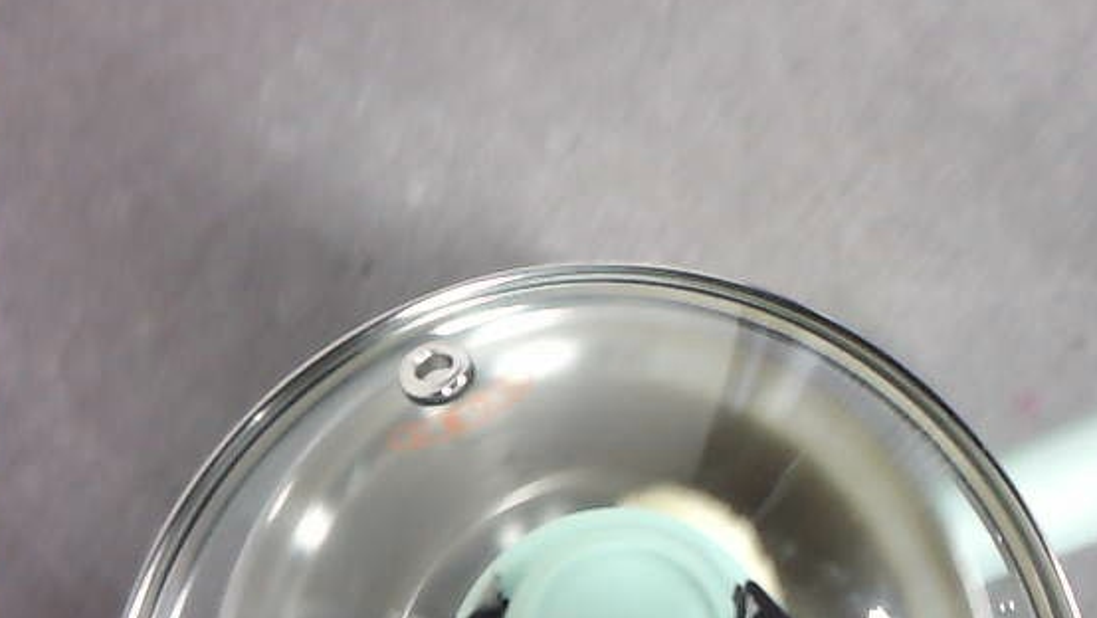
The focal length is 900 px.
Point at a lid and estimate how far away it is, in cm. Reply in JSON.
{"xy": [600, 446], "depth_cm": 17.9}
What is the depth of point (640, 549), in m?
0.11
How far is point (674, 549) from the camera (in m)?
0.11
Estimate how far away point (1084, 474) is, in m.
0.23
